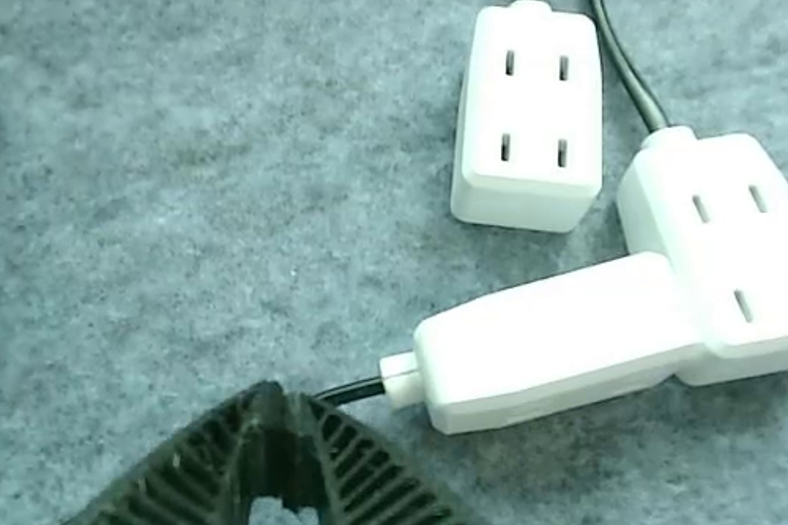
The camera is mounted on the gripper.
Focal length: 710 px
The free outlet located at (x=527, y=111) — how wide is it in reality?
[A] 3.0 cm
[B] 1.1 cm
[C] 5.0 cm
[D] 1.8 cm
A
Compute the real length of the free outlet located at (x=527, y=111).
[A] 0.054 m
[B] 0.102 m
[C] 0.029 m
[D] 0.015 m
A
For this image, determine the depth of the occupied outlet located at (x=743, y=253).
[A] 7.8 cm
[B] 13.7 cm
B
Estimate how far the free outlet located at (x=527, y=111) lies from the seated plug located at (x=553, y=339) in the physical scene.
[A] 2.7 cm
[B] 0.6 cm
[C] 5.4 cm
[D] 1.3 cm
C
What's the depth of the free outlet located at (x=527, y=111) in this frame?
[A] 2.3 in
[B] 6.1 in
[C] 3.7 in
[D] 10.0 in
B
